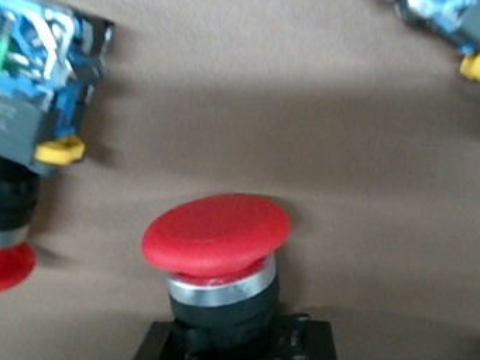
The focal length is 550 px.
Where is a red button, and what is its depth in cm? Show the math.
Position in the image: (213, 236)
Edge pixels: (142, 252), (289, 223)
Size in pixels = sqrt((289 - 142)^2 + (252 - 223)^2) = 150 px
True size ≈ 3.9 cm
Depth = focal length * true size / size in pixels = 550 * 3.9 / 150 = 14.3 cm
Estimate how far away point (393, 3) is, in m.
0.149
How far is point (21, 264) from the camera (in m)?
0.149
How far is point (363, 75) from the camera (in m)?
0.153
